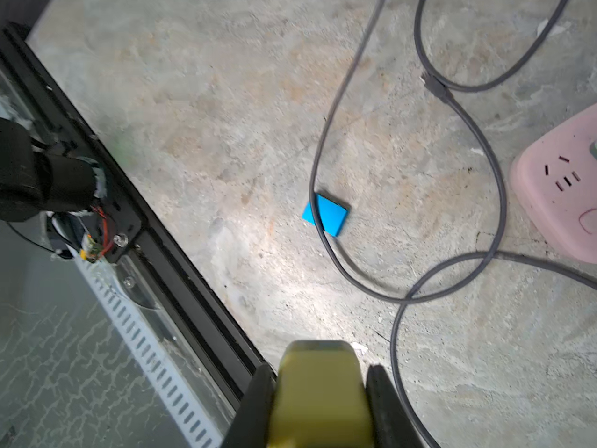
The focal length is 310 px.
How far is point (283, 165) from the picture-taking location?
1.109ft

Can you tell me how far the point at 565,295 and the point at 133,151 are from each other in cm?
48.1

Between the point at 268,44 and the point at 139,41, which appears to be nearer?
the point at 268,44

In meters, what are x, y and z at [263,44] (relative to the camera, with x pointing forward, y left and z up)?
(0.350, 0.039, 0.191)

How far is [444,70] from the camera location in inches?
11.18

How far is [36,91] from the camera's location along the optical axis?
1.570ft

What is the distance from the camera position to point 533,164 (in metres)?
0.235

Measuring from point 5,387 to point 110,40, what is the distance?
18.42 inches

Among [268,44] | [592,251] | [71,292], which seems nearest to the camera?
[592,251]

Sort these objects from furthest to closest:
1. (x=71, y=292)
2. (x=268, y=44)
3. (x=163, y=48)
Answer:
(x=71, y=292) → (x=163, y=48) → (x=268, y=44)

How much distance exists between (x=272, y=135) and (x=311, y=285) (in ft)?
0.510

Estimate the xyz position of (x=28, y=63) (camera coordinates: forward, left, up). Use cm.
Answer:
(49.2, 41.1, 22.9)

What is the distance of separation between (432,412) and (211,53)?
42.4cm

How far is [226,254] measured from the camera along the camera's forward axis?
36.0 cm

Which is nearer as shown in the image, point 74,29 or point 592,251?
point 592,251

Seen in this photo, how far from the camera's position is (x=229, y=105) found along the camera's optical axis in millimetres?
364

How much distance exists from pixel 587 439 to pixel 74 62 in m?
0.696

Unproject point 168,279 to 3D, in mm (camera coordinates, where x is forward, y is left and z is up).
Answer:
(386, 152, -60)

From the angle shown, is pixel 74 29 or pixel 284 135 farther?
pixel 74 29

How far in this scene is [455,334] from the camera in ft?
0.915

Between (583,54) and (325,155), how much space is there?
0.775ft

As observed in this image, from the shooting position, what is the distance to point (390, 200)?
0.299 meters

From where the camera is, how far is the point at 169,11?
0.399 metres
